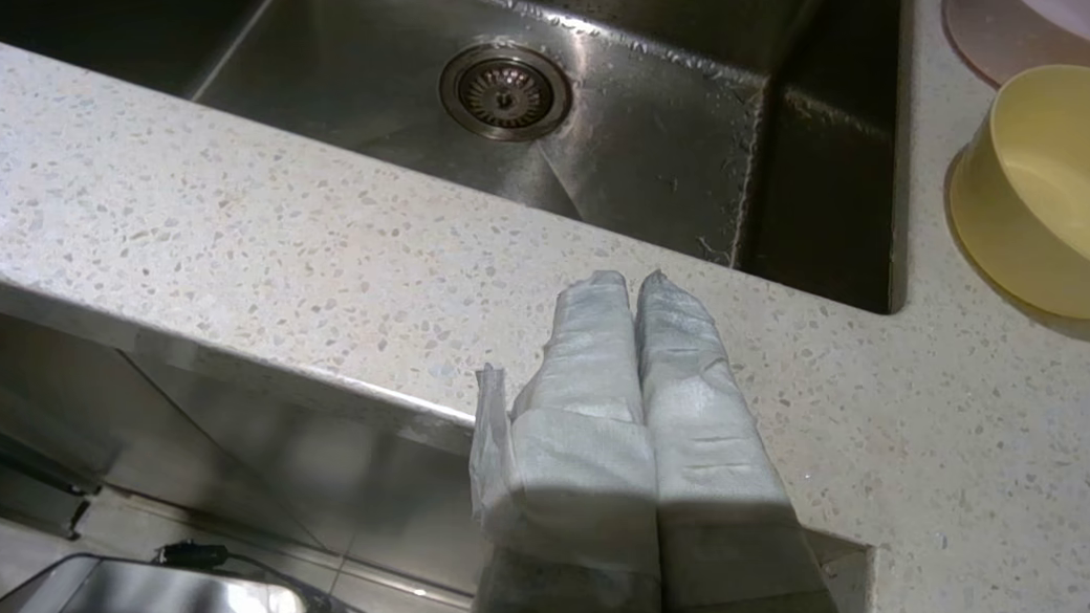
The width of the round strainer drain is 11.4 cm.
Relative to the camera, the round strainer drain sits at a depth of 60.6 cm.
